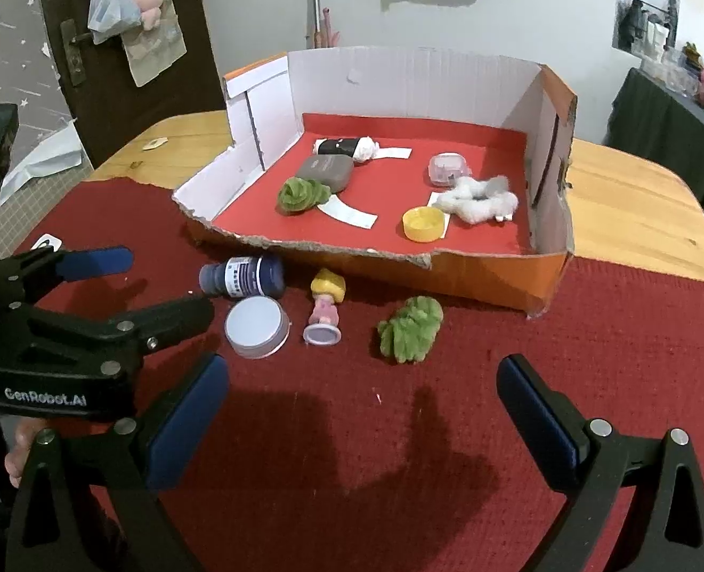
Looking through the camera, the grey case near (324, 171) is about 27 cm away.
The surface at (95, 199) is at a depth of 36 cm.
The yellow cap near (423, 224) and the grey case near (324, 171) are 10 cm apart.
